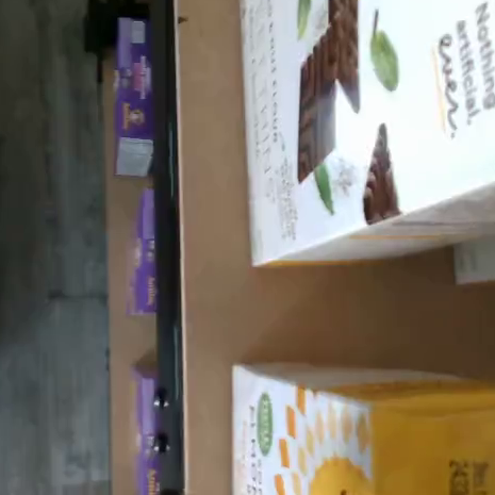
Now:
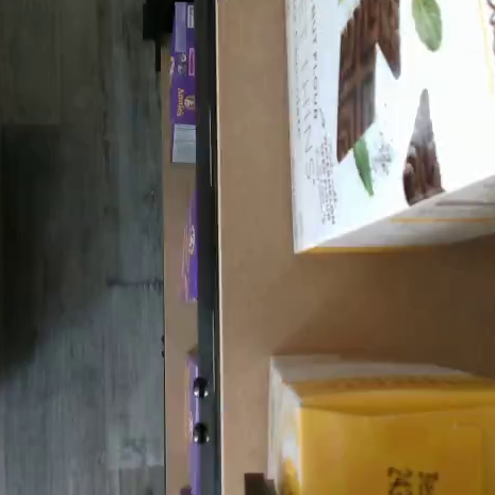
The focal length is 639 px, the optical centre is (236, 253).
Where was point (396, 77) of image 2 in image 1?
[356, 111]
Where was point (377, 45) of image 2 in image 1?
[337, 81]
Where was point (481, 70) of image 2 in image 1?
[434, 111]
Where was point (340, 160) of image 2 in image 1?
[300, 181]
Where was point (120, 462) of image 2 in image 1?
[64, 479]
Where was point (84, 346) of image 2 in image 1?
[26, 361]
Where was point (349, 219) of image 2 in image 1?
[309, 236]
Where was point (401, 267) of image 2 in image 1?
[352, 279]
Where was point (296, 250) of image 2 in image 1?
[255, 263]
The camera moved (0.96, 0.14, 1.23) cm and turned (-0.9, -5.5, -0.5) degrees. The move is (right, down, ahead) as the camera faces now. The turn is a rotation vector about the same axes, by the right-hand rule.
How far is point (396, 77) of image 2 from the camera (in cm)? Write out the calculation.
Match in image 1: (356, 111)
Lens distortion: small
Corrected for the turn = (356, 111) rotated by (0.9, 5.5, 0.5) degrees = (423, 98)
Parallax in x = 423 - 396 = 27 px
Pixels from centre = 423 - 236 = 187 px
Depth = (focal length · move right - pixels from centre · move ahead) / parallax = (639 · 0.96 - 187 · 1.23) / 27 = (613.44 - 230.01) / 27 = 383.43 / 27 = 14.2 cm
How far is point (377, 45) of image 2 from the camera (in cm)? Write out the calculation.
Match in image 1: (337, 81)
Lens distortion: small
Corrected for the turn = (337, 81) rotated by (0.9, 5.5, 0.5) degrees = (403, 68)
Parallax in x = 403 - 377 = 26 px
Pixels from centre = 403 - 236 = 167 px
Depth = (focal length · move right - pixels from centre · move ahead) / parallax = (639 · 0.96 - 167 · 1.23) / 26 = (613.44 - 205.41) / 26 = 408.03 / 26 = 15.7 cm
